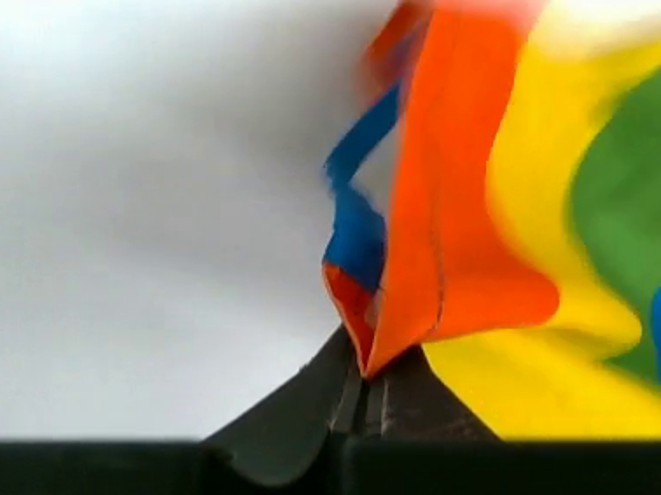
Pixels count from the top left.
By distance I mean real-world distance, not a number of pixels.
- the point at (x=273, y=202) to the point at (x=139, y=154) straight line: 7.3 cm.
- the point at (x=97, y=230) distance from viewpoint: 35.8 cm.
- camera range to the point at (x=27, y=373): 37.4 cm.
